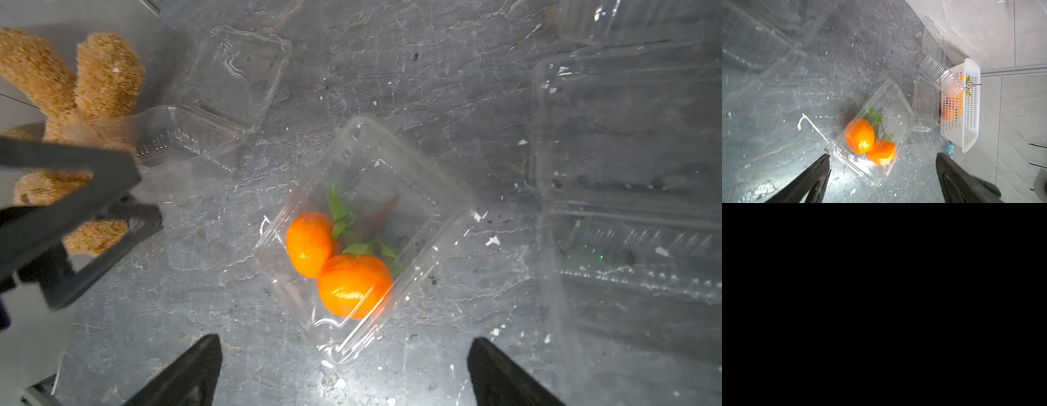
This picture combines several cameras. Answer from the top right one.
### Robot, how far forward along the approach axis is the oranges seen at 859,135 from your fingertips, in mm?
88

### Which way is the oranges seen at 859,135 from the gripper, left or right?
left

